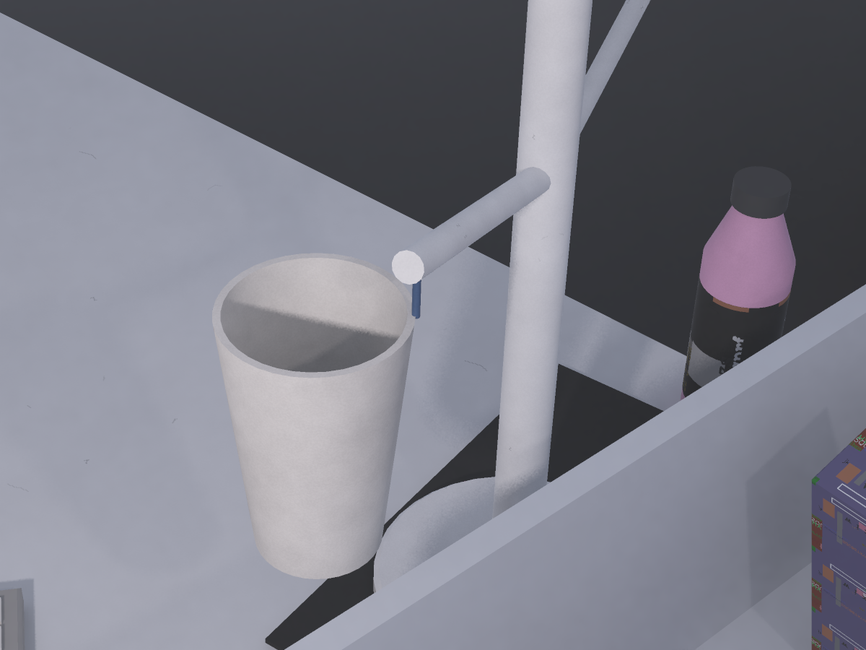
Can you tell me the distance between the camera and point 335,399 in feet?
1.993

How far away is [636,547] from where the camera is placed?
2.477ft

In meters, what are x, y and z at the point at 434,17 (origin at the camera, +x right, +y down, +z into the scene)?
(0.002, -0.505, 2.841)

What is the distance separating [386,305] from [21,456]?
0.383m

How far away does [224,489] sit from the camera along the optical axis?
0.943m

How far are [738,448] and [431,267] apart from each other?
0.230 metres

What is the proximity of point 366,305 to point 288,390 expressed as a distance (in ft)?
0.222

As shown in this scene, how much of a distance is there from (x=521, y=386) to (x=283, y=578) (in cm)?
18.8

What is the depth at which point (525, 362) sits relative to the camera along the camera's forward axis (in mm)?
780

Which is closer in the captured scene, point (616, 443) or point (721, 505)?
point (616, 443)

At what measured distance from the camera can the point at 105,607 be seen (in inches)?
34.40

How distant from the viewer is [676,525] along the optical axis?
772mm

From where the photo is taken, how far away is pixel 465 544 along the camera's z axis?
67.5 cm

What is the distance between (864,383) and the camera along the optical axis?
0.838 m

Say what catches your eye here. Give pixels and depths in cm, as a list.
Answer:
- cup (315, 419): 61.3 cm

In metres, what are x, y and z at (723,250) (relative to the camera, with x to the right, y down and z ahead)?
(0.154, -0.040, 0.917)

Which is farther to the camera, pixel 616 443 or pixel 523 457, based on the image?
pixel 523 457

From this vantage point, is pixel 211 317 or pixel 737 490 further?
pixel 211 317
